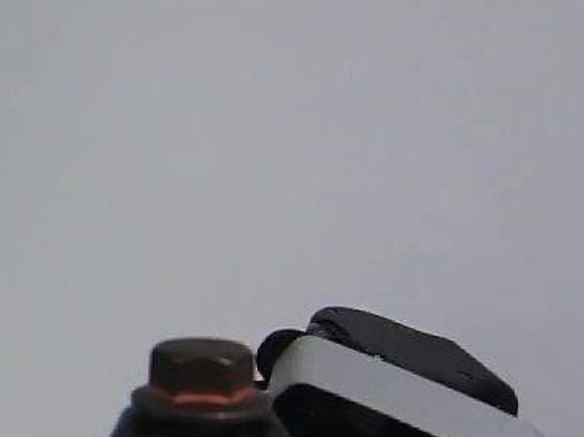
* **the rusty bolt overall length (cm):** 1.4
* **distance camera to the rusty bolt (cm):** 10.8
